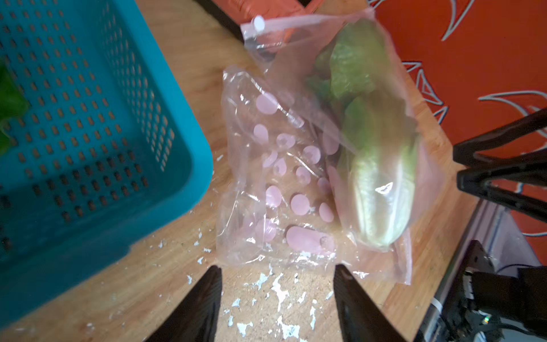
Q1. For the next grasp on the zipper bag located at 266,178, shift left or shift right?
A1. left

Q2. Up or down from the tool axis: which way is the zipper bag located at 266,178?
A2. down

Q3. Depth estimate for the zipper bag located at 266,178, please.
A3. ~26 centimeters

